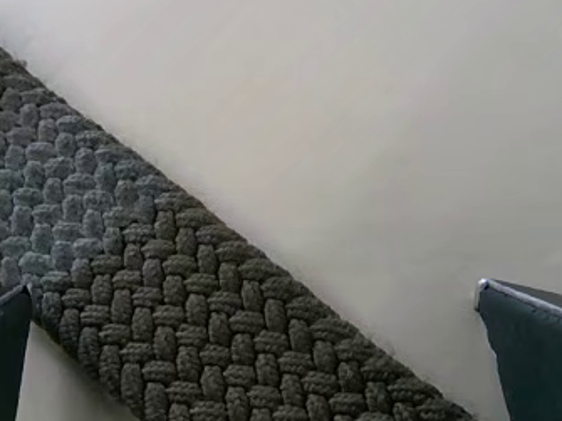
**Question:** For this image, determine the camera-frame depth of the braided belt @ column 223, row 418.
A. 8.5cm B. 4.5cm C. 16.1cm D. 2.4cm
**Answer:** A

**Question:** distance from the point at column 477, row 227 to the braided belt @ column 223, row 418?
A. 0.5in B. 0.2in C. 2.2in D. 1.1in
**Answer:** C

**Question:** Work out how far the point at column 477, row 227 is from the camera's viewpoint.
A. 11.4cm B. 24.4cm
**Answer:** A

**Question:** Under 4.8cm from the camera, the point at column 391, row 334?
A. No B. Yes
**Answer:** A

